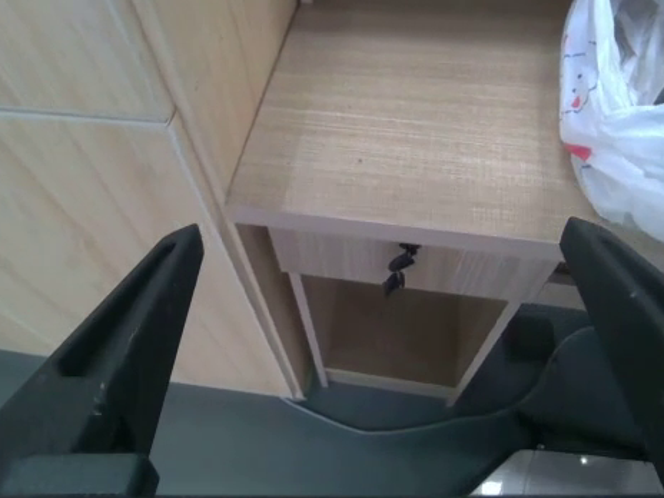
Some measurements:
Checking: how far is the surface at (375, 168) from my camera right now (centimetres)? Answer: It's 42.3 centimetres away.
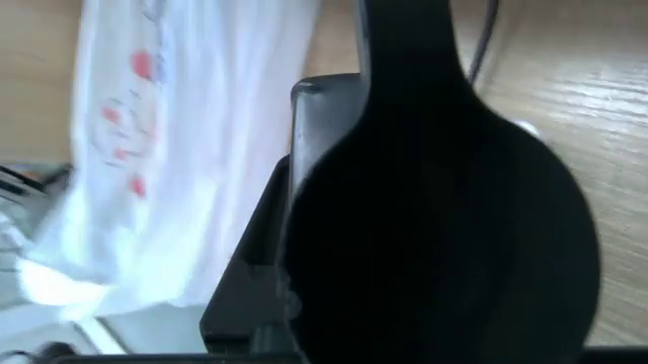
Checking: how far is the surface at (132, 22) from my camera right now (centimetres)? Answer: It's 29.0 centimetres away.
